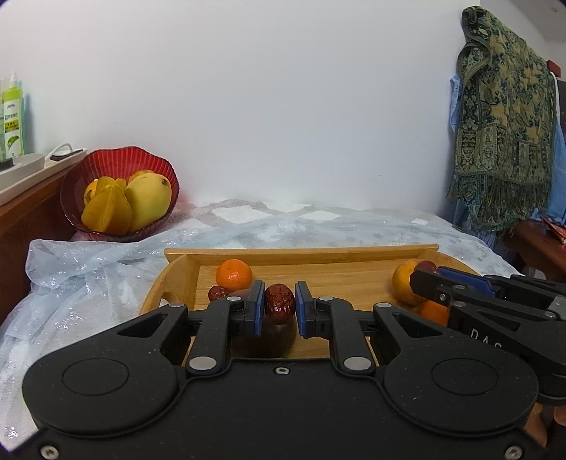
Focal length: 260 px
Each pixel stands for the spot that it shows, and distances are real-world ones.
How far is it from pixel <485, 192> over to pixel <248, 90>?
Between pixel <485, 192> and pixel <248, 90>, the distance is 0.604 m.
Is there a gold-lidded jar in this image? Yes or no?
No.
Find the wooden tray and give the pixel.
<300, 252>
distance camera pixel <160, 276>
From the viewpoint of this photo, pixel <160, 276> is 0.226 m away.
